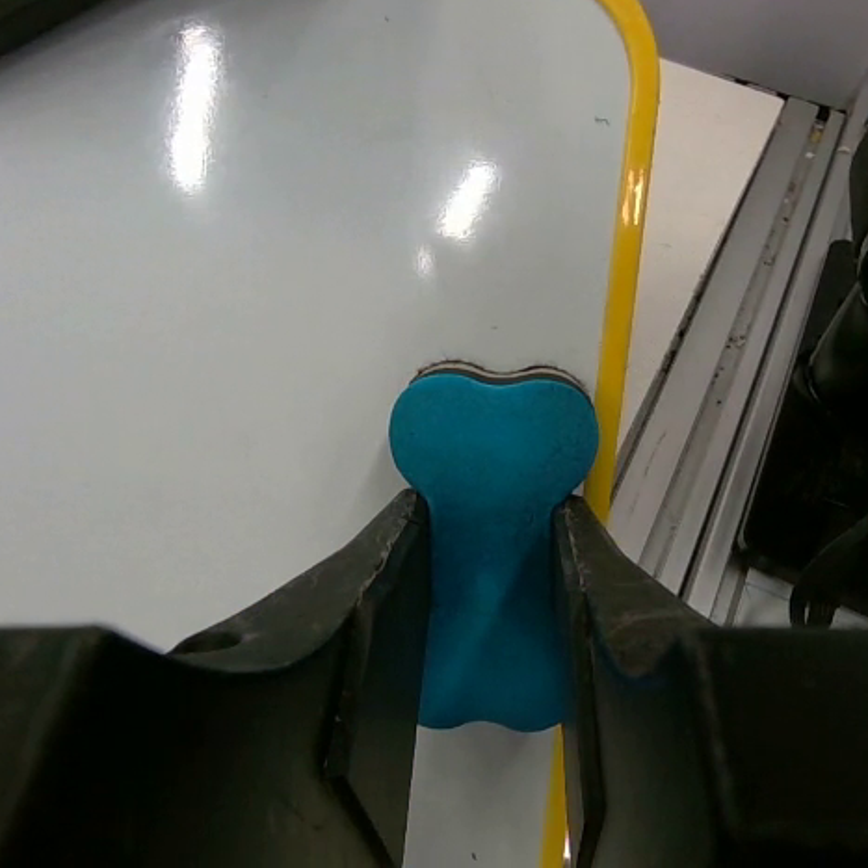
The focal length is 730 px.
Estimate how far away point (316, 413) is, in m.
0.153
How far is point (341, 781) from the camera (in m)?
0.076
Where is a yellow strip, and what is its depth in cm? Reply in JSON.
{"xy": [629, 12], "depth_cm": 13.0}
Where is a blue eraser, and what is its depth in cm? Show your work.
Position in the image: (495, 448)
Edges: (482, 720), (496, 376)
Apparent span = sqrt((496 - 482)^2 + (720 - 376)^2) = 344 px
True span: about 6.5 cm
Distance = focal length * true span / apparent span = 730 * 6.5 / 344 = 13.8 cm
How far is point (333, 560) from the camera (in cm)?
10.6
